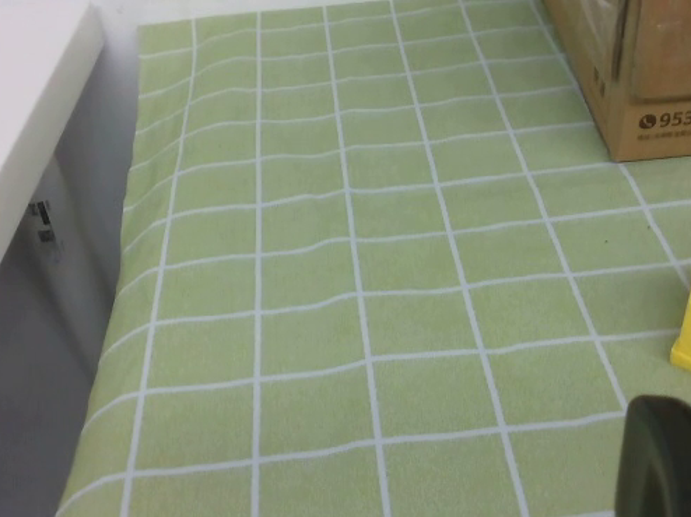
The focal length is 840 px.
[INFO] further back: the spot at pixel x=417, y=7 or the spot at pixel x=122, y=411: the spot at pixel x=417, y=7
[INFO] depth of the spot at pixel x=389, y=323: 0.373 meters
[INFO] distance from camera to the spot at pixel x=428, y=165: 0.461 meters
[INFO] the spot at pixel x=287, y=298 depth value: 0.391 meters
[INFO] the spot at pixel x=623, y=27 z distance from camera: 0.399 meters
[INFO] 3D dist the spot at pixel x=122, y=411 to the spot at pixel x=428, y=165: 0.209 meters
